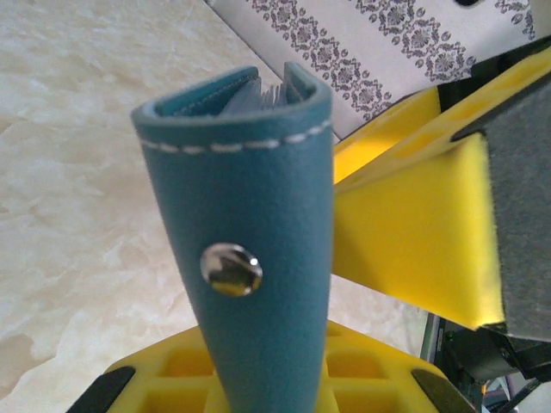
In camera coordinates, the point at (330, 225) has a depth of 4.7 centimetres.
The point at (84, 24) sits 41.8 centimetres from the camera.
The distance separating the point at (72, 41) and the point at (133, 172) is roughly 19.5 centimetres.
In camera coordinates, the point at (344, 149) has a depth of 11.3 centimetres.
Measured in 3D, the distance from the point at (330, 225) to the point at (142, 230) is 27.6 centimetres.
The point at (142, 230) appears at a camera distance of 29.6 centimetres.
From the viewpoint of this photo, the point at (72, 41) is 38.7 centimetres away.
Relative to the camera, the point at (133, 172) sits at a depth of 32.7 centimetres.
